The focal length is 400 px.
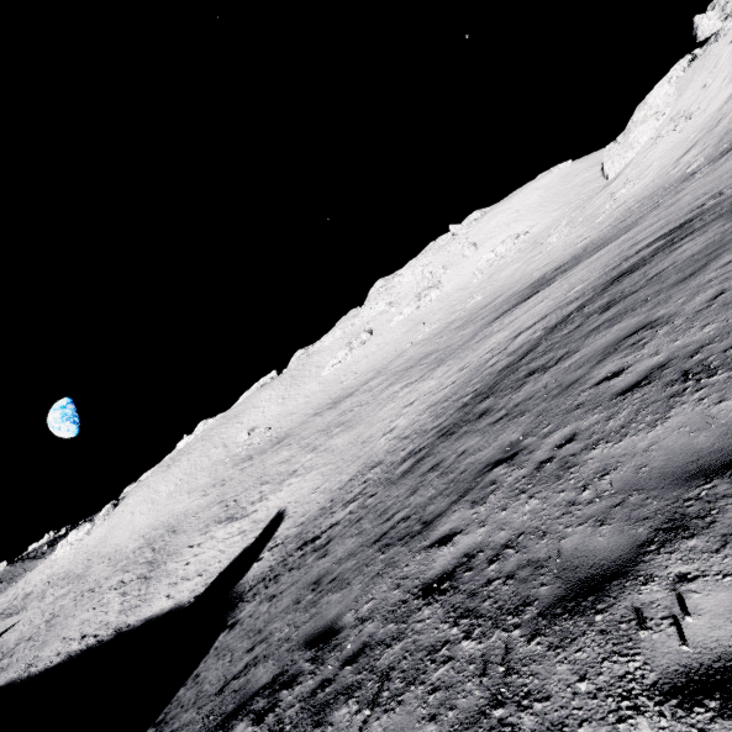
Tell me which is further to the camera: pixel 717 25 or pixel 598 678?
pixel 717 25

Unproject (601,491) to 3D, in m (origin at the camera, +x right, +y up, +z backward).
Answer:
(2.53, -1.35, -4.34)

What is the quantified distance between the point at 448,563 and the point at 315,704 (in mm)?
2225

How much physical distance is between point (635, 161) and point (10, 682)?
3268 inches

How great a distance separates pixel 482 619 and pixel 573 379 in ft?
20.0

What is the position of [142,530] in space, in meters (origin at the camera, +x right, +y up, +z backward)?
(-32.89, -24.13, -57.50)

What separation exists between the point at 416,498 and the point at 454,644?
5.96 meters

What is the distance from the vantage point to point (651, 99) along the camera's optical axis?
55558 millimetres

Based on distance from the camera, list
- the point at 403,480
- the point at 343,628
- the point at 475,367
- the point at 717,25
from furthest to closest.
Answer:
the point at 717,25
the point at 475,367
the point at 403,480
the point at 343,628

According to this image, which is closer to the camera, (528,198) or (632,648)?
(632,648)

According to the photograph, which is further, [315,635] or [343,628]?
[315,635]

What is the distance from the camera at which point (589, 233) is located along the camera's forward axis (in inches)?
1774

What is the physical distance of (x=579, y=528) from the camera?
4.03 meters

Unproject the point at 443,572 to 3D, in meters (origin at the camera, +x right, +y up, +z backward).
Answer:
(1.01, -2.69, -5.21)

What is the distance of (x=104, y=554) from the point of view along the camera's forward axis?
57168 millimetres

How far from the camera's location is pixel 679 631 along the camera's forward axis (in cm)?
248

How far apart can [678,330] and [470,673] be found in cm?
661

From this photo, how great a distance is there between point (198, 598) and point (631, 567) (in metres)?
29.2

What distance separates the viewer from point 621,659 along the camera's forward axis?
8.37 feet

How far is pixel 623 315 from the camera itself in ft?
33.8

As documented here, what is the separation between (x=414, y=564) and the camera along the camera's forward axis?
6.02m

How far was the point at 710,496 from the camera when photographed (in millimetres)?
3210

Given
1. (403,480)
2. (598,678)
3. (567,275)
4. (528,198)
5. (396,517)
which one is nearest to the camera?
(598,678)
